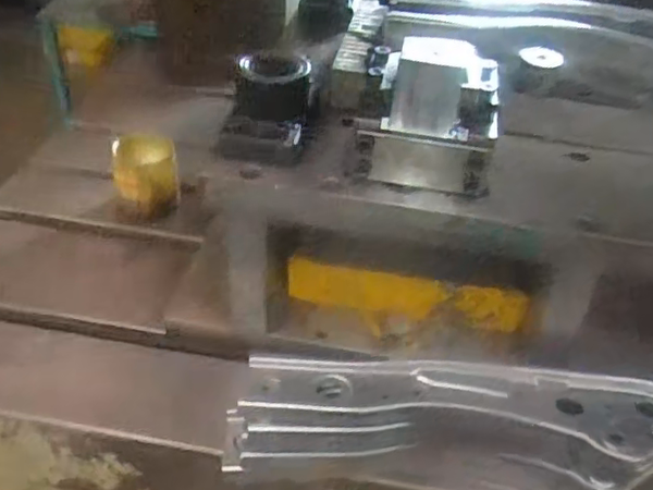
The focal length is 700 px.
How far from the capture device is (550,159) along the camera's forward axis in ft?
2.451

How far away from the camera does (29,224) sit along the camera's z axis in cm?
92.8

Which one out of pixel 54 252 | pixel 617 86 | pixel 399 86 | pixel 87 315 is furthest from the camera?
pixel 54 252

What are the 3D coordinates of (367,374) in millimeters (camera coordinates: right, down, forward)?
(39, 122, 662)

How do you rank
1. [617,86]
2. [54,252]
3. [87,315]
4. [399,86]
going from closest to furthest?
[399,86] < [617,86] < [87,315] < [54,252]

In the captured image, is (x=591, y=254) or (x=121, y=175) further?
(x=121, y=175)

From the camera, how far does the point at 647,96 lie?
73.3 cm

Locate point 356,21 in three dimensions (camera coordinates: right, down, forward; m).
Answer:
(0.035, -0.264, 0.822)

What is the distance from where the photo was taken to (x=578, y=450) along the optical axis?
1.958ft

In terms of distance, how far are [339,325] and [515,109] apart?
0.997 ft

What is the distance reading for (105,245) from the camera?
934 mm

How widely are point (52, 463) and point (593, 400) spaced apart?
1.835 feet

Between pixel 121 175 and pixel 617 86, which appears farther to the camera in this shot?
pixel 121 175

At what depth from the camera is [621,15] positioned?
821 mm

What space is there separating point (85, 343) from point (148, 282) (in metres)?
0.123

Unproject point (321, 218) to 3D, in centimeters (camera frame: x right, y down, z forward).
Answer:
(-0.5, -2.6, 68.5)

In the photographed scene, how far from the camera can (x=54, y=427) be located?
0.707 metres

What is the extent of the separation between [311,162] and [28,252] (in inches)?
16.89

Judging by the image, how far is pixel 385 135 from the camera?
0.627m

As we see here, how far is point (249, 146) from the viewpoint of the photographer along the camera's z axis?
2.157 feet

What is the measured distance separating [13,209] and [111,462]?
0.391m

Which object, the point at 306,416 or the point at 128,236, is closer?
the point at 306,416

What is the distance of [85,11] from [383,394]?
211.8cm
